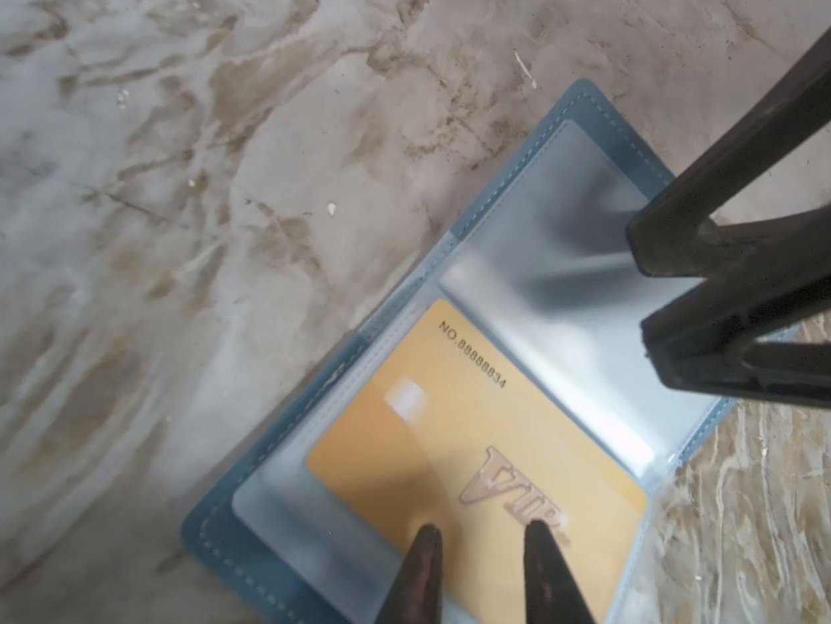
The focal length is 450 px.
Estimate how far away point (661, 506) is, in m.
0.153
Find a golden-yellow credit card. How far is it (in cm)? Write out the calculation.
Position in the image: (448, 447)
Endpoints: (370, 380), (614, 593)
Size in the image = sqrt((614 - 370)^2 + (593 - 380)^2) = 324 px
Real size ≈ 8.7 cm
Depth = focal length * real size / size in the image = 450 * 8.7 / 324 = 12.1 cm
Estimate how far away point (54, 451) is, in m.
0.093
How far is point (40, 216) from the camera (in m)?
0.105
